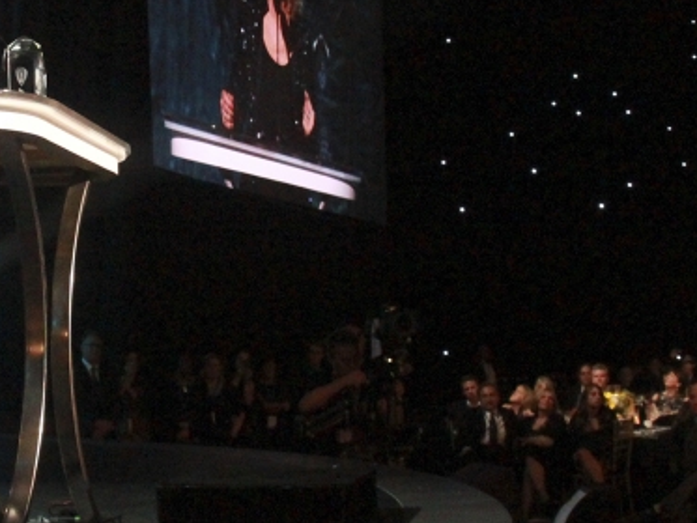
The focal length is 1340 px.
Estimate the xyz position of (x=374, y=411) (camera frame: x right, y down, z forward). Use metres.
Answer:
(0.13, 0.76, 7.00)

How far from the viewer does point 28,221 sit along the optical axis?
1.99 meters

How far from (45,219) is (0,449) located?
9.08ft

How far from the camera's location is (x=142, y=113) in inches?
258

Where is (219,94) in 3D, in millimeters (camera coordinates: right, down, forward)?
(-635, -823, 6555)

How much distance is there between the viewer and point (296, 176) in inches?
295

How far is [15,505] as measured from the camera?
1.90 metres

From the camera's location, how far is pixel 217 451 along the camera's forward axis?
13.4ft

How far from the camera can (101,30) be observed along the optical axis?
6343 mm

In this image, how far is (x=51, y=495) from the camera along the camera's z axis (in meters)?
2.72

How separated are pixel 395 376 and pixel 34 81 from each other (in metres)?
5.37

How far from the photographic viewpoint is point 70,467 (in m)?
2.31

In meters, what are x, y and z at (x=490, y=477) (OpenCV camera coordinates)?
(0.47, 0.71, 4.58)

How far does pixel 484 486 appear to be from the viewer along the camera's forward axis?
4475 mm
